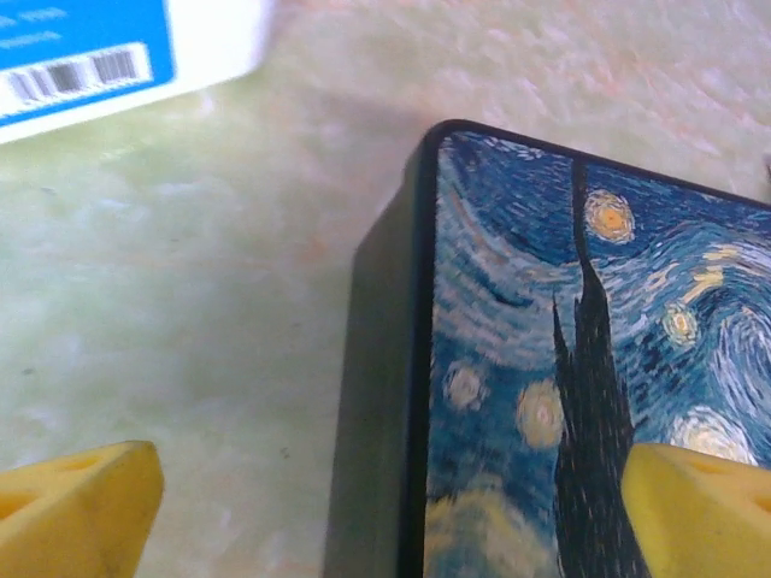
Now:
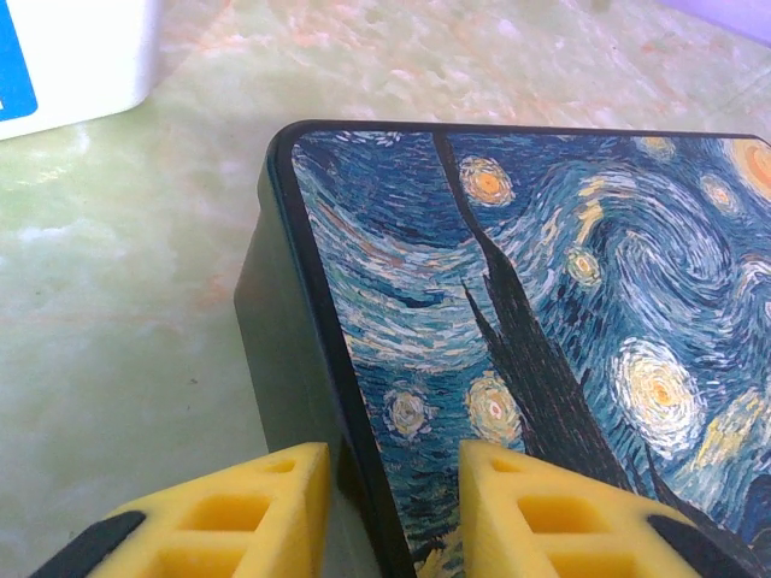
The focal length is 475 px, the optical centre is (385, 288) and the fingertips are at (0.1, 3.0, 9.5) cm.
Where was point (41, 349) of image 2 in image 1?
[177, 288]
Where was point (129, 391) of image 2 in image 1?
[243, 329]
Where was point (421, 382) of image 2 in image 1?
[485, 366]
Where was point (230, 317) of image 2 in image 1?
[332, 271]
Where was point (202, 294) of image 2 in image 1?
[305, 248]
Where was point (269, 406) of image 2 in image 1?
[355, 351]
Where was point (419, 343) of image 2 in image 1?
[496, 334]
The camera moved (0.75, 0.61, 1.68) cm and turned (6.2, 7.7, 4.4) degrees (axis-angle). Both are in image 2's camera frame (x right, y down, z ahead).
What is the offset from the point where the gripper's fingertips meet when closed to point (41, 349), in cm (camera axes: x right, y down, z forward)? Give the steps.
Match in image 1: (177, 288)
Lens distortion: small
Without the rotation = (177, 288) rotated by (-6.2, -7.7, -4.4) degrees = (96, 361)
Parallax in x = 96 - 41 = 55 px
Pixels from centre = 96 - 385 = -289 px
Depth = (focal length * move right - pixels from centre * move ahead) / parallax = (475 * 0.75 - (-289) * 1.68) / 55 = (356.25 - (-485.52)) / 55 = 841.77 / 55 = 15.3 cm
Right of the camera = (x - centre x) * depth / focal length = (41 - 385) * 15.3 / 475 = -11.1 cm
Down from the camera = (y - centre y) * depth / focal length = (349 - 288) * 15.3 / 475 = 2.0 cm
Offset = (right, down, depth) - fingertips = (-11.1, 2.0, 15.3) - (0.1, 3.0, 9.5) = (-11.2, -1.0, 5.8) cm
Between the fingers? no
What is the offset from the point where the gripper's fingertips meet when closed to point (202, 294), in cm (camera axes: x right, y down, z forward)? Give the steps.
Match in image 1: (305, 248)
Lens distortion: small
Without the rotation = (305, 248) rotated by (-6.2, -7.7, -4.4) degrees = (237, 308)
Parallax in x = 237 - 202 = 35 px
Pixels from centre = 237 - 385 = -148 px
Depth = (focal length * move right - pixels from centre * move ahead) / parallax = (475 * 0.75 - (-148) * 1.68) / 35 = (356.25 - (-248.64)) / 35 = 604.89 / 35 = 17.3 cm
Right of the camera = (x - centre x) * depth / focal length = (202 - 385) * 17.3 / 475 = -6.7 cm
Down from the camera = (y - centre y) * depth / focal length = (294 - 288) * 17.3 / 475 = 0.2 cm
Offset = (right, down, depth) - fingertips = (-6.7, 0.2, 17.3) - (0.1, 3.0, 9.5) = (-6.8, -2.8, 7.8) cm
Between the fingers? no
